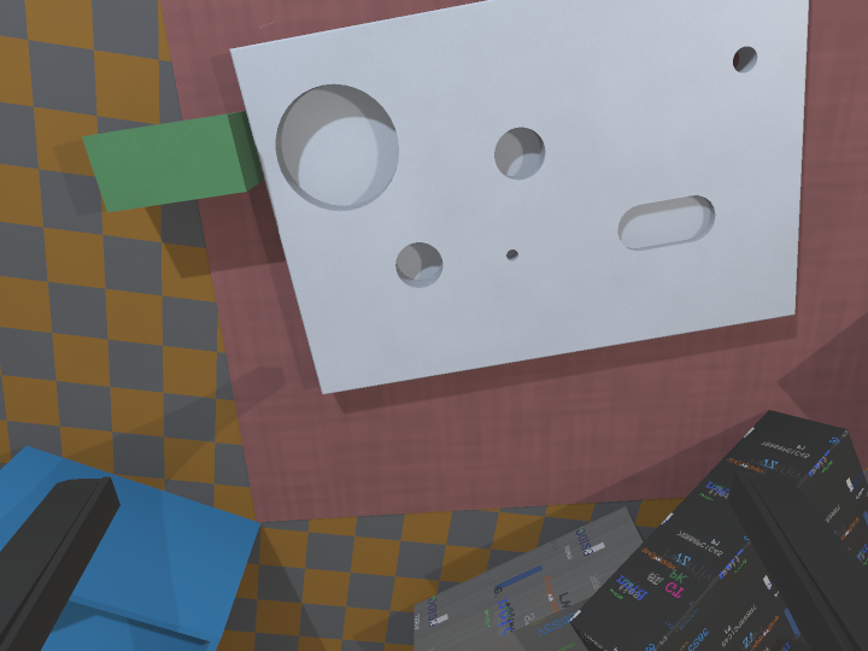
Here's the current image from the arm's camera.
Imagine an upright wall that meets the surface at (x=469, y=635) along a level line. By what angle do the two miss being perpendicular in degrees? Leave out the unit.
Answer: 90
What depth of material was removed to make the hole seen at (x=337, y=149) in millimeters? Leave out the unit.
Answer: 10
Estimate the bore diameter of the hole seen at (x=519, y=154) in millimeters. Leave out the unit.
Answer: 16
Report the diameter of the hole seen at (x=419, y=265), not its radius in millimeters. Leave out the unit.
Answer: 16
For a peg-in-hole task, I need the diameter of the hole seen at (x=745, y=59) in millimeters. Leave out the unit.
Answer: 8
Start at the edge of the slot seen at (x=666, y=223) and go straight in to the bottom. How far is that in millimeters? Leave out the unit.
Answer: 4
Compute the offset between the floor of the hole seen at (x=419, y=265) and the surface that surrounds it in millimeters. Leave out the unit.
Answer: 10
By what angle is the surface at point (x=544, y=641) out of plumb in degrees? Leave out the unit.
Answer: 90
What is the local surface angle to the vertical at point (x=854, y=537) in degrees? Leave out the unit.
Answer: 62
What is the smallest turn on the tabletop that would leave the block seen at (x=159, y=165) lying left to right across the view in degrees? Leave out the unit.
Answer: 8
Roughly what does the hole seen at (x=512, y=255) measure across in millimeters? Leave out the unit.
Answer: 4
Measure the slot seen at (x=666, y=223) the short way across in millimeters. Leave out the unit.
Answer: 16
